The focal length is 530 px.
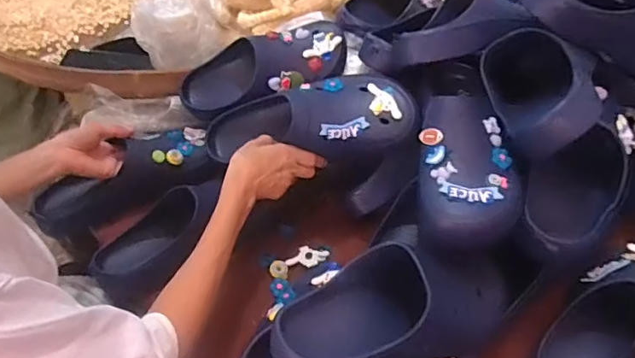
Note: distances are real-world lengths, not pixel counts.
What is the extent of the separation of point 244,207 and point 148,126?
0.29 meters

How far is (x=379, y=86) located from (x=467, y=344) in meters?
0.34

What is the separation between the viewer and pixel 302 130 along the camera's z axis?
26.48 inches

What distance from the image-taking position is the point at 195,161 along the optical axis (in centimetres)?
77.1

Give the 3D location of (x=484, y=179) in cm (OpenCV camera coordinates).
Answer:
(17.8, 0.1, 57.8)

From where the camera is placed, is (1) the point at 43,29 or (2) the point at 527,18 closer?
(2) the point at 527,18

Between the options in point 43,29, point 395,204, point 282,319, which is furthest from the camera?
point 43,29

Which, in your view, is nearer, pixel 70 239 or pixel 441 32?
pixel 441 32

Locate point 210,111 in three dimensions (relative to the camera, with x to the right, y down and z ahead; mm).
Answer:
(-168, -106, 829)

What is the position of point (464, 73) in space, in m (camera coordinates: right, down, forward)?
(0.198, -0.142, 0.726)

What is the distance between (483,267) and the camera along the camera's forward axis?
585 millimetres

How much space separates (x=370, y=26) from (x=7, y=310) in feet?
2.12

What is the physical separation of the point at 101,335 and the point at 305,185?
39.3cm

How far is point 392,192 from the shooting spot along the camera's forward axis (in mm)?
731

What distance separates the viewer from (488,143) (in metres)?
0.60

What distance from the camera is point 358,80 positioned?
733mm

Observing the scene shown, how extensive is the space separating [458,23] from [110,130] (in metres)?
0.48

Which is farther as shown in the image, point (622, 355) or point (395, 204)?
point (395, 204)

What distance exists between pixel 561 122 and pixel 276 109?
1.218 feet

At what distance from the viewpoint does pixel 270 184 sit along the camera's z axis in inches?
26.06

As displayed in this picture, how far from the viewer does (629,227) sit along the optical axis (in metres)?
0.73

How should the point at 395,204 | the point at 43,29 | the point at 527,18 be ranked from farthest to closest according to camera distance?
the point at 43,29 → the point at 395,204 → the point at 527,18

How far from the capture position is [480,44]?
673 mm
